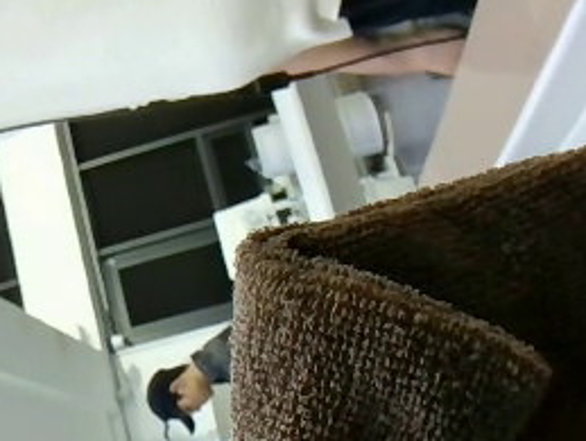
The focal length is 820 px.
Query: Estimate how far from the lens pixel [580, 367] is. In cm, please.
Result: Depth: 12.6 centimetres.
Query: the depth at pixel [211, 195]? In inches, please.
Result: Maybe 237.8 inches.
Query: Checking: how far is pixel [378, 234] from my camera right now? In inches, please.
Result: I'd say 4.9 inches.
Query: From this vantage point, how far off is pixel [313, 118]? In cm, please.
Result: It's 209.2 centimetres away.
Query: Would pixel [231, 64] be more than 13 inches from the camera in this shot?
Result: Yes.
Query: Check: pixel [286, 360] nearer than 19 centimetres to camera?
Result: Yes.
